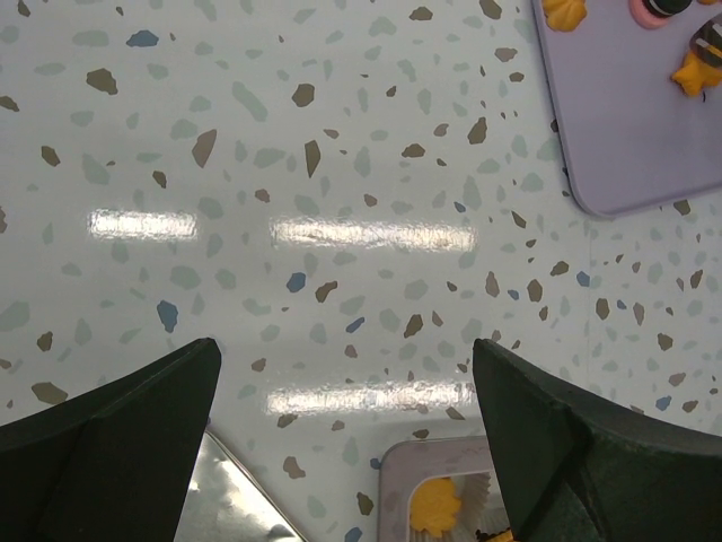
<question>In this image, is the fluted paper cup @ x=480, y=497 less than 20 inches from the tips of the fingers? True or false?</question>
<answer>true</answer>
